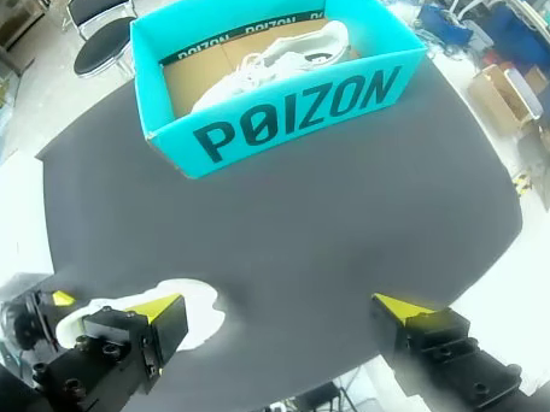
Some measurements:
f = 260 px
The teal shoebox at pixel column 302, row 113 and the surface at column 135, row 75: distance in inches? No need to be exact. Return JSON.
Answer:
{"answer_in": 10}
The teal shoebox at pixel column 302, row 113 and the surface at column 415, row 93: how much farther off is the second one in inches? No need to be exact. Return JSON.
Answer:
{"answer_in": 3}
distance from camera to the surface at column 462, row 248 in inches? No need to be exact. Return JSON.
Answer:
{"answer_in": 14}
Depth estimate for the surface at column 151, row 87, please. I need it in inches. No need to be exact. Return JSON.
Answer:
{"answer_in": 13}
